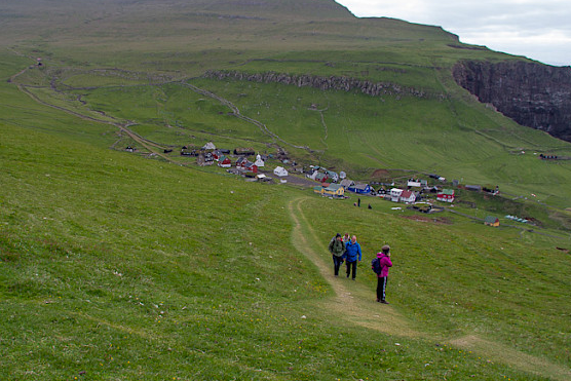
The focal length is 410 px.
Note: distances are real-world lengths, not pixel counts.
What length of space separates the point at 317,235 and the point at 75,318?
30.1m

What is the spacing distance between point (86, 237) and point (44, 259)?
474 centimetres

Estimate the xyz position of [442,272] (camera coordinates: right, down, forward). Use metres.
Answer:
(14.60, 7.75, 39.80)

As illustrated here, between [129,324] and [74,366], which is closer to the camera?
[74,366]

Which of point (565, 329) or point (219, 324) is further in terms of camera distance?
point (565, 329)

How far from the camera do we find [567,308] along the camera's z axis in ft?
116

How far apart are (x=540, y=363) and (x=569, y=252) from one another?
197 ft

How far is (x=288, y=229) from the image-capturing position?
4354cm

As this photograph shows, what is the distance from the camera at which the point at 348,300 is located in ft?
87.8

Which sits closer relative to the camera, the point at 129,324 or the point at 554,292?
the point at 129,324

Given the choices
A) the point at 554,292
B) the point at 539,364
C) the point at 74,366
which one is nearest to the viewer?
the point at 74,366

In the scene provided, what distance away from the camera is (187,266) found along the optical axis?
1020 inches

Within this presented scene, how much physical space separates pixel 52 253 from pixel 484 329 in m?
25.1

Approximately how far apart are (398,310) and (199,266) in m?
13.1

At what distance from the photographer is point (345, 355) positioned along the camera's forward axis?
1763cm

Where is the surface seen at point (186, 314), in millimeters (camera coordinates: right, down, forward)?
(-4742, 5918, 19152)

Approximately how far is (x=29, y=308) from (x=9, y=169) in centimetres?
2955

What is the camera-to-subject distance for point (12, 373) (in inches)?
470

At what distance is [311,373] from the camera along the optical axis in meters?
15.6

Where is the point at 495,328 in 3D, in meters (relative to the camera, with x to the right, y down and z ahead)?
(12.54, 8.29, 25.77)

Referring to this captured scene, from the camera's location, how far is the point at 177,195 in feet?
154

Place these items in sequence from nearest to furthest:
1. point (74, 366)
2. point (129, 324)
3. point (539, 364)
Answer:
point (74, 366) < point (129, 324) < point (539, 364)

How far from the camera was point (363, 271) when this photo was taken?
35.5m
